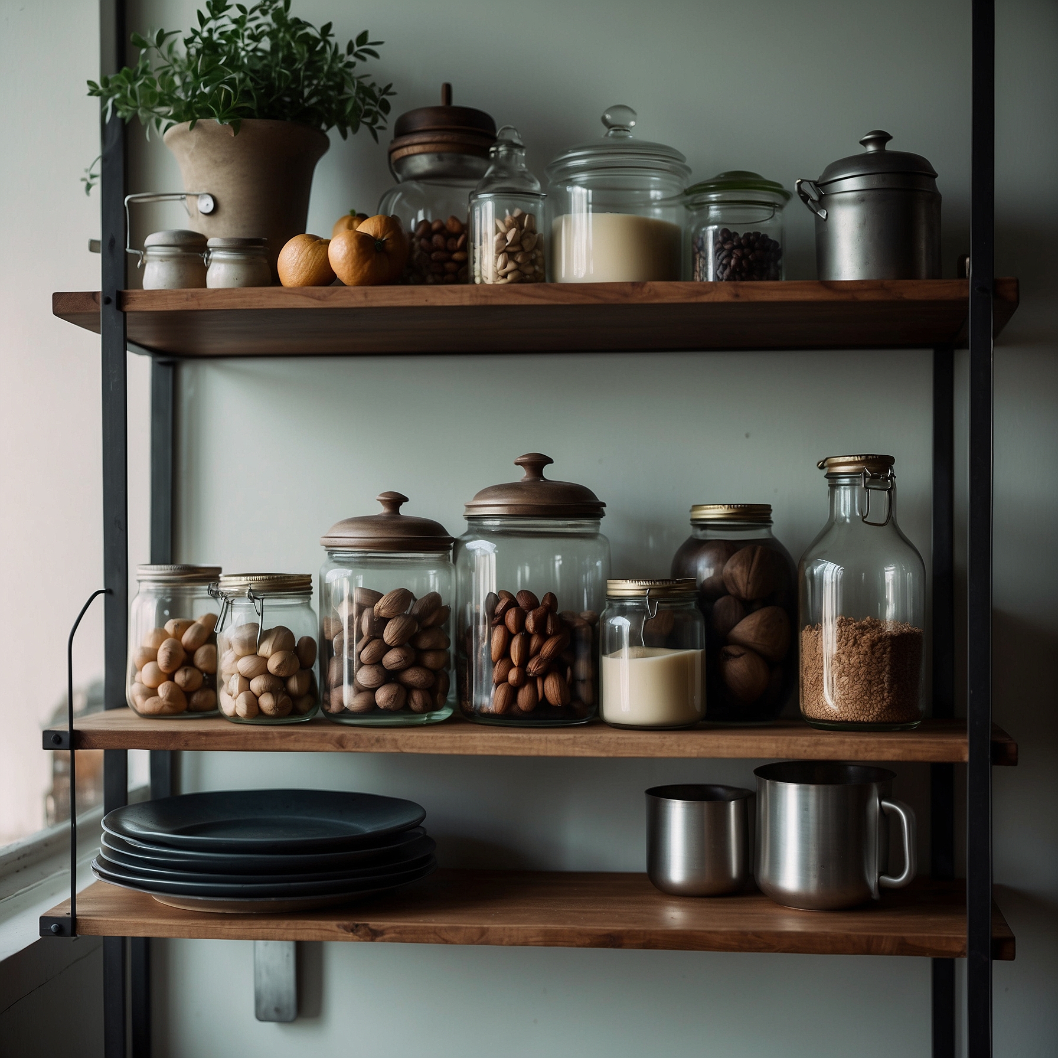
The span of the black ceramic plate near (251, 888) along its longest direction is 0.9 ft.
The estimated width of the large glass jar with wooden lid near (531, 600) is 0.4 ft.
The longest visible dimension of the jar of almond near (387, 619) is 0.6 ft.
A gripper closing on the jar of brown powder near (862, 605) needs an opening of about 0.3 ft.
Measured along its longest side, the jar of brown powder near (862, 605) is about 0.7 ft.
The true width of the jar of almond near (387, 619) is 0.4 ft.
